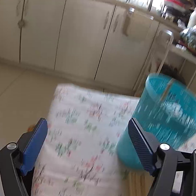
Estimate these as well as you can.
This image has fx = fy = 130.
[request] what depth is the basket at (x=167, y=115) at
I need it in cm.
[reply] Approx. 14.4cm.
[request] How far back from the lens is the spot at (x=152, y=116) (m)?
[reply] Approx. 0.163m.
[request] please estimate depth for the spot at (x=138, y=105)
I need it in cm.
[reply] Approx. 20.5cm.
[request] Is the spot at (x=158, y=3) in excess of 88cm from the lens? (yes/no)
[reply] Yes.
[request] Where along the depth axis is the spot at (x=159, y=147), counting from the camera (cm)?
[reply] Approx. 7.2cm.
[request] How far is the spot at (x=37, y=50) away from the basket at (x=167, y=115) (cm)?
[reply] Approx. 111.1cm.
